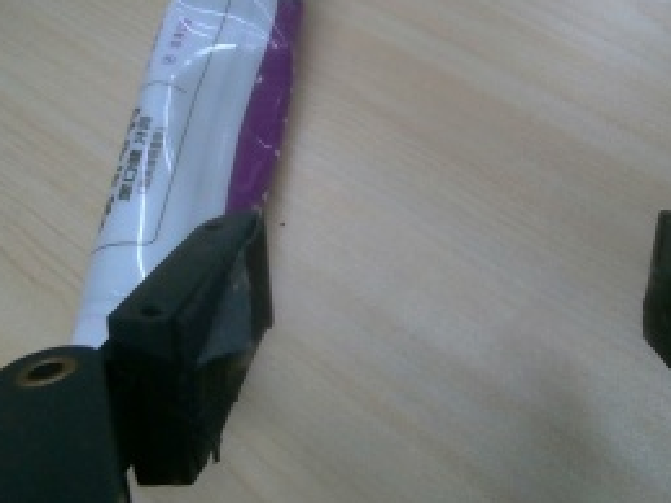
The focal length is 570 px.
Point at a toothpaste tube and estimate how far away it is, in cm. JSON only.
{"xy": [205, 125], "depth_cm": 14.0}
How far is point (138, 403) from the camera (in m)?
0.06
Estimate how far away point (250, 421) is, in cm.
12.8
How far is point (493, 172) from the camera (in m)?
0.16
